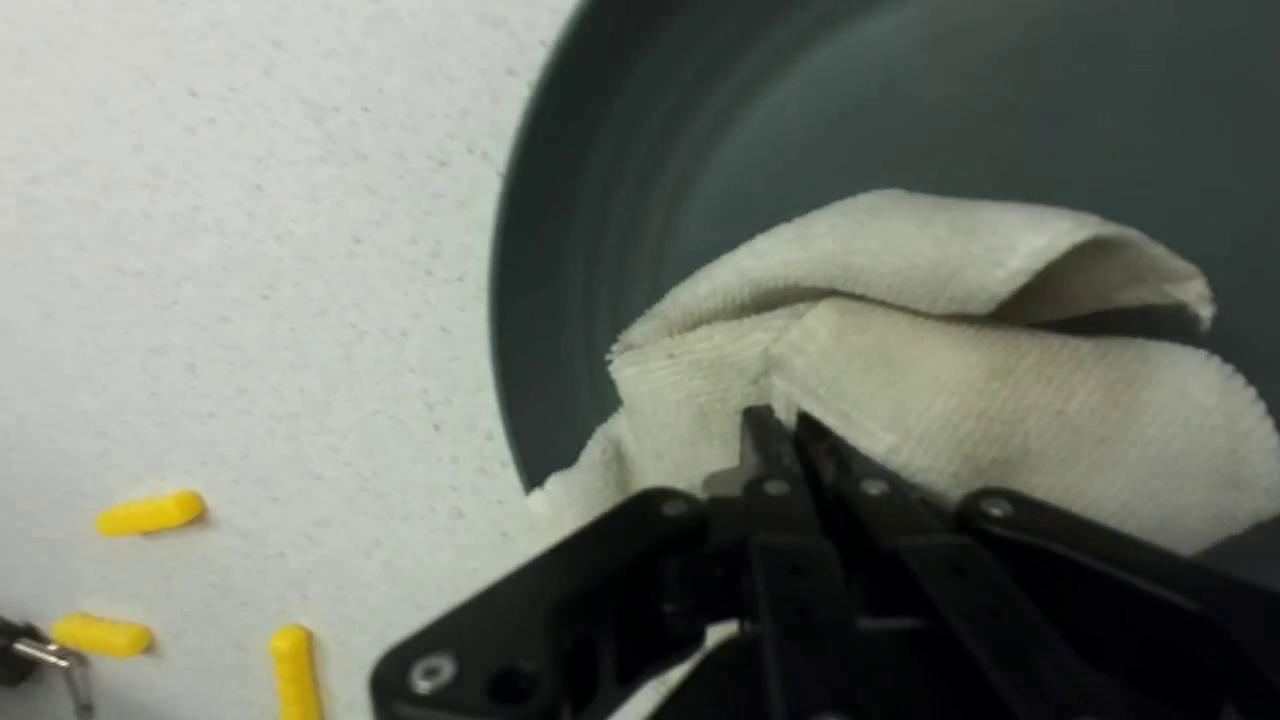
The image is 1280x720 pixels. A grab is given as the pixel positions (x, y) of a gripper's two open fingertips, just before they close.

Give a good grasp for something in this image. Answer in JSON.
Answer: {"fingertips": [[135, 475], [170, 545]]}

